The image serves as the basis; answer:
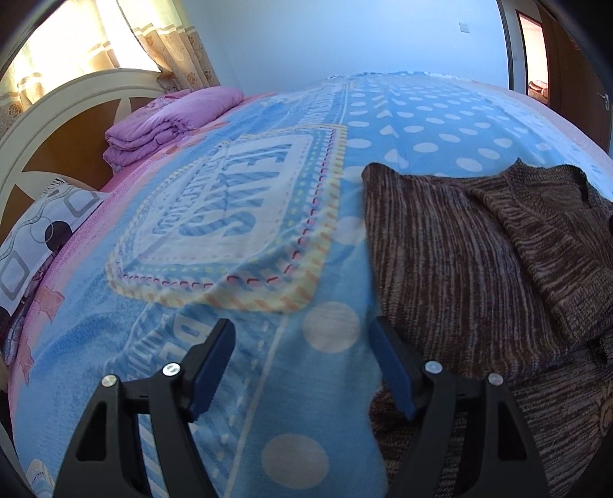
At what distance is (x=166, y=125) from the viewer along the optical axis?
0.59 meters

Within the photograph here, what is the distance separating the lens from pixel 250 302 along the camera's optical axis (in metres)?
0.14

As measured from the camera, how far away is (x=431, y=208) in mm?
148

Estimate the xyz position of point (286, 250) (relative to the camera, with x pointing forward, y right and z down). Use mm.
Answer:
(159, -8, -7)

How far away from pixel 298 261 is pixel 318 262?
0.044 feet

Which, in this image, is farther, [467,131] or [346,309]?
[467,131]

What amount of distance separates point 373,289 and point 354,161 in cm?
15.3

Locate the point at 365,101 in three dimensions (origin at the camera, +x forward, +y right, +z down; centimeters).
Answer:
(38.5, 13.5, -32.6)

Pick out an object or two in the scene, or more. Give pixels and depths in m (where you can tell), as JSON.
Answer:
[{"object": "patterned pillow", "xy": [35, 238]}, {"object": "folded purple quilt", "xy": [169, 119], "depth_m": 0.576}, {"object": "brown knitted sweater", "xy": [479, 276], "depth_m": 0.103}, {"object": "blue dotted blanket", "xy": [238, 230], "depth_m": 0.192}]

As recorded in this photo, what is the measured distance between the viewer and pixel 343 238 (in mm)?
155

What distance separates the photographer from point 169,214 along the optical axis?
0.26 meters

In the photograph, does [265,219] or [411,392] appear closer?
[411,392]

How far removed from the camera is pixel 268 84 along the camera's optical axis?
164.6 centimetres

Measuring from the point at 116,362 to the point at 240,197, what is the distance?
194 mm

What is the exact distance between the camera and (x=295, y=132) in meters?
0.31

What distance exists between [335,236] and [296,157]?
146mm

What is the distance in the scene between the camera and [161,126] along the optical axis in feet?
1.95

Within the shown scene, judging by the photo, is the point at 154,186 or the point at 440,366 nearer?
the point at 440,366
